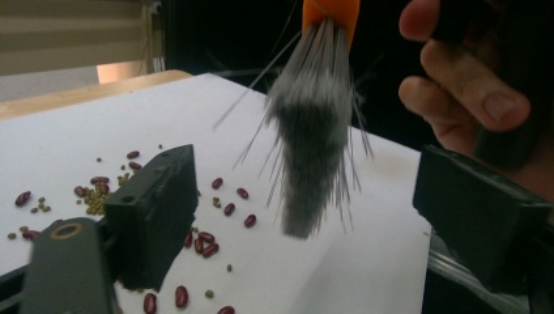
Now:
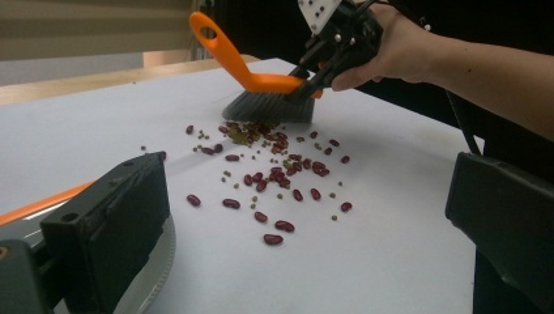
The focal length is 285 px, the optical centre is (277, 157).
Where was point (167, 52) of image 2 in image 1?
[122, 65]
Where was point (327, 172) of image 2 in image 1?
[214, 249]
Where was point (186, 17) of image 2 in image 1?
[137, 27]
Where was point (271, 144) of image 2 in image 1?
hidden
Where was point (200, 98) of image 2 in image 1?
[72, 142]
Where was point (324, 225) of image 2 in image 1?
out of view
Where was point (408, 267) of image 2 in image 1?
out of view
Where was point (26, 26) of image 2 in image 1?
out of view
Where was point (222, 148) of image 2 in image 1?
hidden
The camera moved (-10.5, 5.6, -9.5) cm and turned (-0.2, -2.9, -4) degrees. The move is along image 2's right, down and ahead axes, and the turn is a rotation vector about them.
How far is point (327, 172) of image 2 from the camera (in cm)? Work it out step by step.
Match in image 1: (214, 249)
Lens distortion: small
Corrected for the turn = (214, 249) rotated by (0.2, 2.9, 4) degrees = (223, 243)
Parallax in x = 223 − 327 = -104 px
Pixels from centre = 223 − 277 = -54 px
Depth = (focal length × move right − pixels from centre × move ahead) ÷ parallax = (285 × (-10.5) − (-54) × (-9.5)) ÷ (-104) = (-2992.5 − 513) ÷ (-104) = -3505.5 ÷ (-104) = 33.7 cm
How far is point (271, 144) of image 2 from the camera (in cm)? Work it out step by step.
Match in image 1: hidden, so can't triangulate
Depth ≈ 37.1 cm
